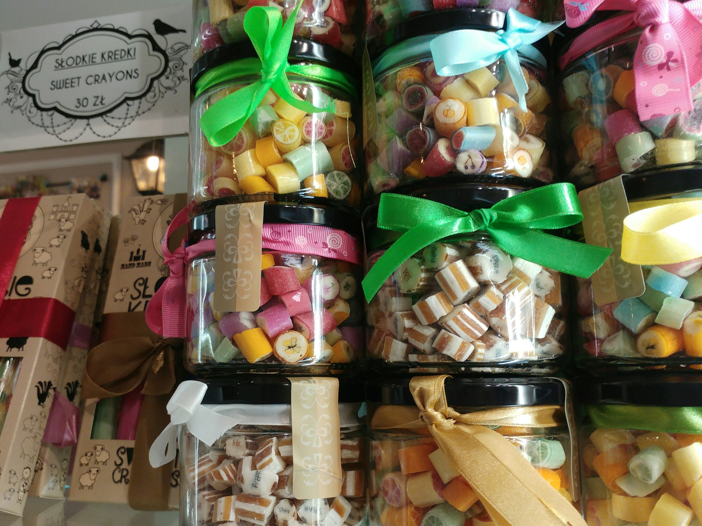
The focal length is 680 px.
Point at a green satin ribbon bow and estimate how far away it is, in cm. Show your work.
Pixel: (492, 220)
Opposite edges: (377, 226), (610, 249)
Apparent span = √((610 - 377)² + (249 - 226)²) = 234 px
Actual span ≈ 9.7 cm
Distance from the camera = focal length × actual span / apparent span = 680 × 9.7 / 234 = 28.2 cm
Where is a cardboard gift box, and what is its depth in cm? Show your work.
Pixel: (140, 360)
Opposite edges: (117, 501), (146, 197)
Apparent span = √((146 - 117)² + (501 - 197)²) = 305 px
Actual span ≈ 17.2 cm
Distance from the camera = focal length × actual span / apparent span = 680 × 17.2 / 305 = 38.3 cm
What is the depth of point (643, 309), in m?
0.268
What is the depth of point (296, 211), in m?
0.309
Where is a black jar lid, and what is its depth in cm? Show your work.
Pixel: (475, 391)
Opposite edges: (366, 389), (564, 391)
Apparent span = √((564 - 366)² + (391 - 389)²) = 198 px
Actual span ≈ 8.1 cm
Distance from the camera = focal length × actual span / apparent span = 680 × 8.1 / 198 = 27.8 cm
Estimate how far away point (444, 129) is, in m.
0.288
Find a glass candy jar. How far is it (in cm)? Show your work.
Pixel: (465, 299)
Opposite edges: (368, 269), (564, 326)
Apparent span = √((564 - 368)² + (326 - 269)²) = 204 px
Actual span ≈ 8.6 cm
Distance from the camera = focal length × actual span / apparent span = 680 × 8.6 / 204 = 28.7 cm
